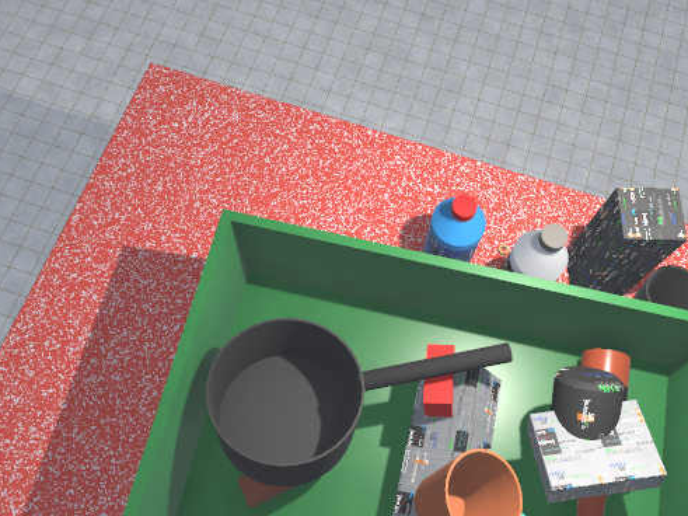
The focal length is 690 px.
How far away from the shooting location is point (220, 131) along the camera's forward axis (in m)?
1.028

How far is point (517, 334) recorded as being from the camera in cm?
90.9

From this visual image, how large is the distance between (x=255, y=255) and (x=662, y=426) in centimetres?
56.6

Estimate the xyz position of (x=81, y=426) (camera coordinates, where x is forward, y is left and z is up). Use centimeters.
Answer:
(86.6, 32.6, -21.1)

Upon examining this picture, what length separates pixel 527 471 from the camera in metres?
0.842

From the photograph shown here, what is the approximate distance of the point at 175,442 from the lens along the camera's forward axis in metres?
0.755

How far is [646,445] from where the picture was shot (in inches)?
28.03

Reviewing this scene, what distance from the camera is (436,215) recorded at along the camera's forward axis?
2.823ft

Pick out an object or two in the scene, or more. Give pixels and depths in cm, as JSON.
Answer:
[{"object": "box", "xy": [627, 239], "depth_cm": 75.6}, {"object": "block", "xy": [439, 386], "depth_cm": 77.0}, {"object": "bottle", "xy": [456, 229], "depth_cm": 84.0}, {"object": "cup", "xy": [471, 498], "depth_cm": 72.3}]

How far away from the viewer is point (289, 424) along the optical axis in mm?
814

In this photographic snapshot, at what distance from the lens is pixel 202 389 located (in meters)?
0.822

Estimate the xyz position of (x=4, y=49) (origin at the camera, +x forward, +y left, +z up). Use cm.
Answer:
(201.3, 95.3, 58.3)
